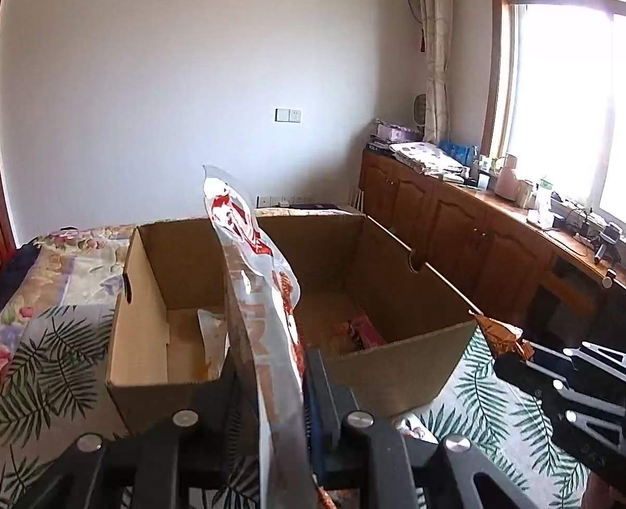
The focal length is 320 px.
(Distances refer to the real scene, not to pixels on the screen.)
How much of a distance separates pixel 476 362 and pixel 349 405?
14.53 inches

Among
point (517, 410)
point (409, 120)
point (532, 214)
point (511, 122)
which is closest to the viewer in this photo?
point (517, 410)

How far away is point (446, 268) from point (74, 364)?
1.658 metres

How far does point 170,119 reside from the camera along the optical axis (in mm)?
1652

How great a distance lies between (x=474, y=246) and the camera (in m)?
1.416

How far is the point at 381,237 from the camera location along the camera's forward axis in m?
0.406

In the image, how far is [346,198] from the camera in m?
2.384

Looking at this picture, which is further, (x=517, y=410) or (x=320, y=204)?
(x=320, y=204)

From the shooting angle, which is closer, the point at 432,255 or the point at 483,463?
the point at 483,463

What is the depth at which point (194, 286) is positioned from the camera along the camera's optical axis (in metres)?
0.386

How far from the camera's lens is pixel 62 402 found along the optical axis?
226 millimetres

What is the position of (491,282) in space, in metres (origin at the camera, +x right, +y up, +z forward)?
(0.837, -0.117, 1.324)

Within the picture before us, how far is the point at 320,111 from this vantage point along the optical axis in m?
1.987

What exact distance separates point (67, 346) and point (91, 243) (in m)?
0.869

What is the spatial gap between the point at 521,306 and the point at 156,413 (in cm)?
142.0

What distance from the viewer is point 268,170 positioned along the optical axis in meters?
2.057

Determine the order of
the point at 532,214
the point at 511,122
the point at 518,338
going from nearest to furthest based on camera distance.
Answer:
the point at 518,338, the point at 532,214, the point at 511,122

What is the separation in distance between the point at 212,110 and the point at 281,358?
77.09 inches

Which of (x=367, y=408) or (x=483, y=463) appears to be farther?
(x=367, y=408)

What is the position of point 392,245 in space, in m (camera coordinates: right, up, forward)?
(0.097, 0.011, 0.386)

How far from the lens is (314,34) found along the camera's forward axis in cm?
171.2

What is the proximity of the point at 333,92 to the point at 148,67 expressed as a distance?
118.2 centimetres

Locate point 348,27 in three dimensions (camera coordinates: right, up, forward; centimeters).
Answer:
(28.4, 151.7, 175.8)
